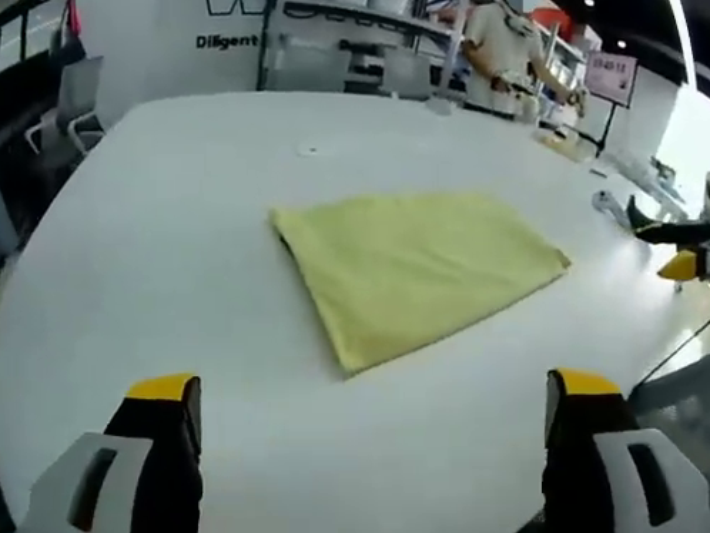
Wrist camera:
Input: Tell me if the point at (378,438) is nearer to the camera than 100 mm.
Output: No.
Input: Based on this photo, what's the distance between the point at (417,49) and the point at (264,124), in millimeters?
Output: 2733
Input: Say which is more distant from the camera: the point at (264,124) or the point at (153,208).
Output: point at (264,124)
Input: Between the point at (456,86) and the point at (267,328), which is further from where the shot was taken?
Output: point at (456,86)
Input: depth of the point at (438,34)
(Unit: millimeters)
Output: 2125
